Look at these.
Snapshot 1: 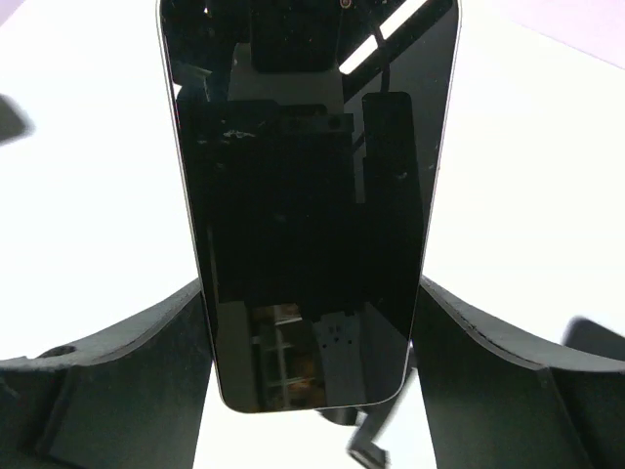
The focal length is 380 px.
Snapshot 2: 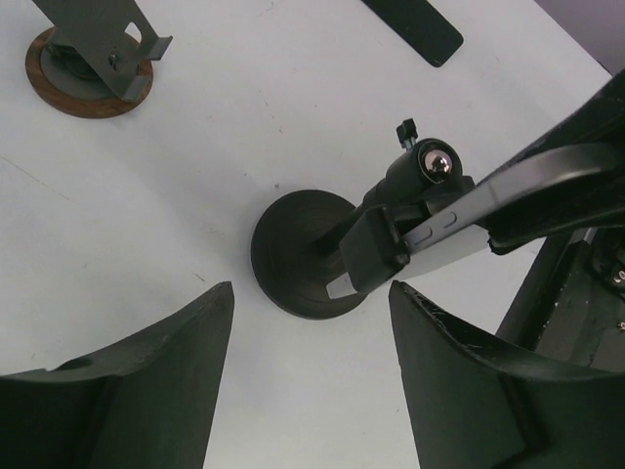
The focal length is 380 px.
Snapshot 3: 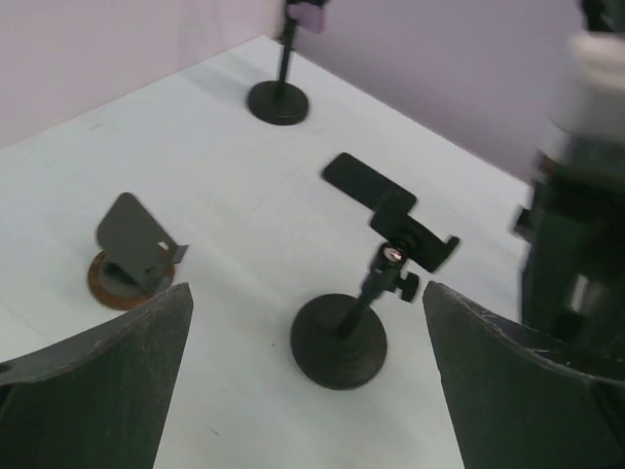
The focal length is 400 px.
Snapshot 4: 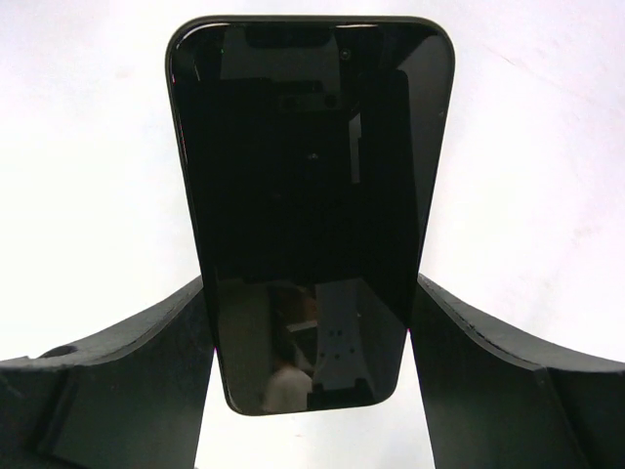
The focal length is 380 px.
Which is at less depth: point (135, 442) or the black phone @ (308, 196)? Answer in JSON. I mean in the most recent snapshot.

{"answer": "point (135, 442)"}

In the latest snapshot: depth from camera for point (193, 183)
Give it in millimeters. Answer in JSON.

{"answer_mm": 108}

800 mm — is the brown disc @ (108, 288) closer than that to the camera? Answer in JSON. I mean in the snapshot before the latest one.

{"answer": true}

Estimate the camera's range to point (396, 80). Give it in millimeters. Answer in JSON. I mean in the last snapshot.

{"answer_mm": 98}

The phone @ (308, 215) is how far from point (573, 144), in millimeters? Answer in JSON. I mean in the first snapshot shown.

{"answer_mm": 499}

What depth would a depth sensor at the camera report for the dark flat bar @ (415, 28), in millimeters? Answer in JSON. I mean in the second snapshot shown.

{"answer_mm": 456}

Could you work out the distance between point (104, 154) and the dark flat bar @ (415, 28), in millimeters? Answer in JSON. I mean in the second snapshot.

{"answer_mm": 377}

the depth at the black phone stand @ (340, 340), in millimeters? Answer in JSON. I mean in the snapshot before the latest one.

{"answer_mm": 444}

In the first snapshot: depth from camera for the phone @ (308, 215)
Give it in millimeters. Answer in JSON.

{"answer_mm": 109}

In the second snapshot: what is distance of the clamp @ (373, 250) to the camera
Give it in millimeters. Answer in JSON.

{"answer_mm": 138}

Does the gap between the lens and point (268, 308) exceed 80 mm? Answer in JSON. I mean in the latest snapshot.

{"answer": true}

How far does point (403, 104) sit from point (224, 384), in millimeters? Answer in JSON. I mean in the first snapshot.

{"answer_mm": 106}

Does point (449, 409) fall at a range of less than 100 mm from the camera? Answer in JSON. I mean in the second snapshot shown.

{"answer": true}

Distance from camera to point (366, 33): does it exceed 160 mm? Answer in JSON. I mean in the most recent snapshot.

{"answer": false}

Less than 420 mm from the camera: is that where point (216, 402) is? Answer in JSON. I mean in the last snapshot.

{"answer": true}

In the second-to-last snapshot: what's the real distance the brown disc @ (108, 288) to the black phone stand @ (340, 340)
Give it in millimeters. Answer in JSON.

{"answer_mm": 262}

